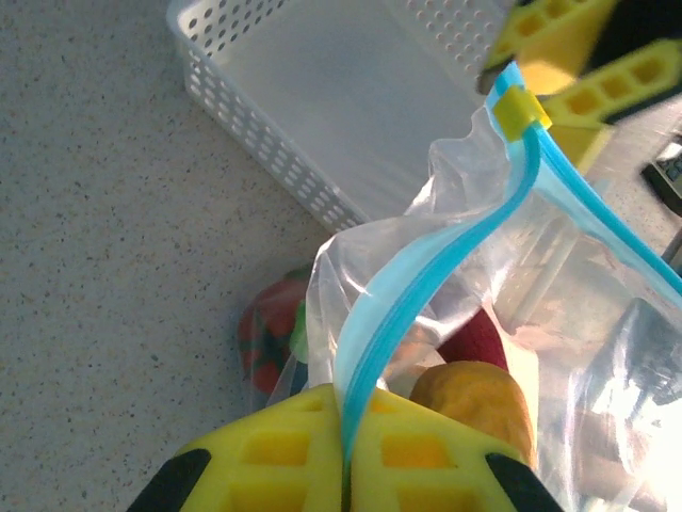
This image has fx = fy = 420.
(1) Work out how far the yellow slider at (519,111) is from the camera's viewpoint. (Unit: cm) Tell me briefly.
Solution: From where the picture was taken, the yellow slider at (519,111) is about 10.0cm away.
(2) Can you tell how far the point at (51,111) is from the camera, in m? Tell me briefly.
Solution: Along the camera's viewing axis, the point at (51,111) is 0.310m out.
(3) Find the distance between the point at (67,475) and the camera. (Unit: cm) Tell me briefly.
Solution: From the lens, the point at (67,475) is about 27.2cm away.
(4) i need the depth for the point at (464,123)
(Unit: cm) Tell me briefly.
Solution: The point at (464,123) is at a depth of 44.1cm.
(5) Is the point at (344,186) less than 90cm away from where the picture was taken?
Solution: yes
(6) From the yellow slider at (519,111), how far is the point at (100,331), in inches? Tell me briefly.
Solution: As the crow flies, the yellow slider at (519,111) to the point at (100,331) is 11.9in.
